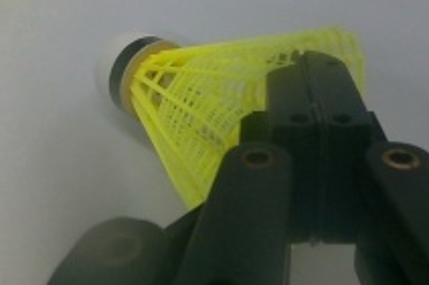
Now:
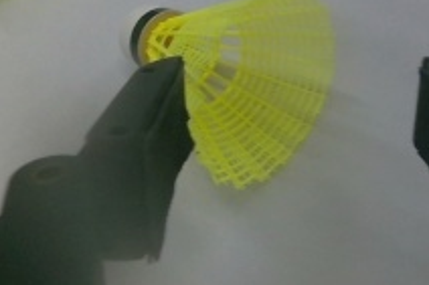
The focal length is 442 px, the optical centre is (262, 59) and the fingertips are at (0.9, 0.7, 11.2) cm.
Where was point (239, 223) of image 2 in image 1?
out of view
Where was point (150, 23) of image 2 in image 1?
[139, 54]
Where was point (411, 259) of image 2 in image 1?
out of view
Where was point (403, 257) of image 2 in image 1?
out of view
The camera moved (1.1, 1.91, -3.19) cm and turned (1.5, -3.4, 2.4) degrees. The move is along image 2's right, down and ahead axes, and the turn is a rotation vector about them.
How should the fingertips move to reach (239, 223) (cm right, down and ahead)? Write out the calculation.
In image 1: out of view, so can't triangulate
Estimated depth ≈ 14.7 cm
Right of the camera = (x - centre x) × depth / focal length = (239 - 262) × 14.7 / 442 = -0.8 cm
Down from the camera = (y - centre y) × depth / focal length = (223 - 59) × 14.7 / 442 = 5.5 cm
Offset = (right, down, depth) - fingertips = (-0.8, 5.5, 14.7) - (0.9, 0.7, 11.2) = (-1.7, 4.8, 3.5) cm
Would the fingertips close on that exact spot? no
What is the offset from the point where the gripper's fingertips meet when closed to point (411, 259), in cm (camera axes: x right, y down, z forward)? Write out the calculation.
In image 1: out of view, so can't triangulate
Estimated depth ≈ 13.5 cm
Right of the camera = (x - centre x) × depth / focal length = (411 - 262) × 13.5 / 442 = 4.6 cm
Down from the camera = (y - centre y) × depth / focal length = (259 - 59) × 13.5 / 442 = 6.1 cm
Offset = (right, down, depth) - fingertips = (4.6, 6.1, 13.5) - (0.9, 0.7, 11.2) = (3.7, 5.4, 2.3) cm
Would the fingertips close on that exact spot? no
